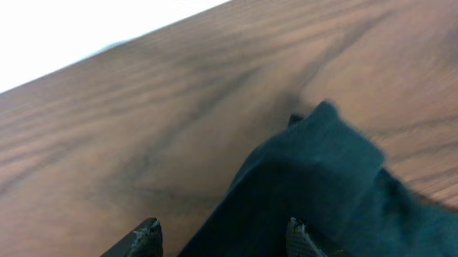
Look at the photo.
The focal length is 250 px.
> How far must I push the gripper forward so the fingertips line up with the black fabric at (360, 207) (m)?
The black fabric at (360, 207) is 0.017 m ahead.
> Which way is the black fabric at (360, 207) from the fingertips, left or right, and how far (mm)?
Estimate: 61 mm right.
